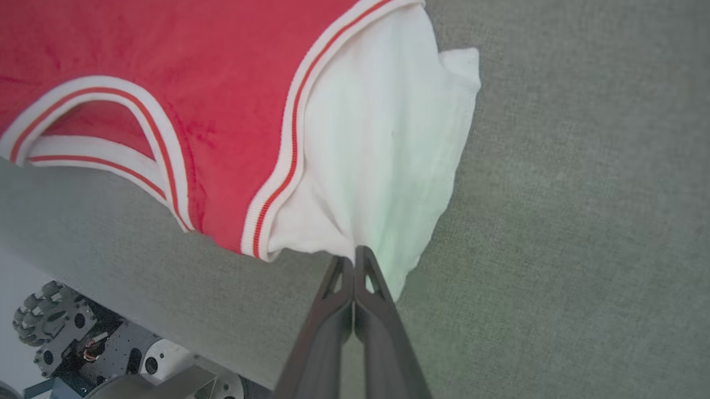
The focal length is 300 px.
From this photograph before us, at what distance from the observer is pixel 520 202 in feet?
0.501

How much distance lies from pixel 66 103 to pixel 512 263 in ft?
0.955

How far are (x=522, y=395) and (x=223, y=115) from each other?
22.4cm

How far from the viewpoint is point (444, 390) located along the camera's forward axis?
0.165 metres

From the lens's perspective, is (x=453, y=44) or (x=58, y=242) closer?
(x=453, y=44)

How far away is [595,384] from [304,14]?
0.247 metres

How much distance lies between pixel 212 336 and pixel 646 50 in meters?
0.317

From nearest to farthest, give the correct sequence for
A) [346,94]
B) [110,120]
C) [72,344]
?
[346,94], [110,120], [72,344]

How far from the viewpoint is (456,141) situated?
0.505 feet

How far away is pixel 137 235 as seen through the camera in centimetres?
22.0

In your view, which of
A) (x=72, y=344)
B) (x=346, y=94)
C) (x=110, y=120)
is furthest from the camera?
(x=72, y=344)

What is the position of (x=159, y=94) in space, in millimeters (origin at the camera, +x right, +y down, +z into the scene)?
(-120, -64, 178)

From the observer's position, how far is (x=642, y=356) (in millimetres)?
143

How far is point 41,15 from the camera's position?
7.77 inches

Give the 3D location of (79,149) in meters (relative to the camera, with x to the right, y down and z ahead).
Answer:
(-0.190, -0.035, 0.196)

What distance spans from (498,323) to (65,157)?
0.972 feet

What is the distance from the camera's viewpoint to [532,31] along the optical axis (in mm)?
157

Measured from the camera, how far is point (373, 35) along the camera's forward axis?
14.2cm

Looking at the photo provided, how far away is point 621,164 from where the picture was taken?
0.476 feet

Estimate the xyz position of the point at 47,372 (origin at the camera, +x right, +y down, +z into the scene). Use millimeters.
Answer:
(-467, 262, 413)

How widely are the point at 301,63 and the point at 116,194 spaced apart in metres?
0.181

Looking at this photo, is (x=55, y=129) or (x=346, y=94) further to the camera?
(x=55, y=129)
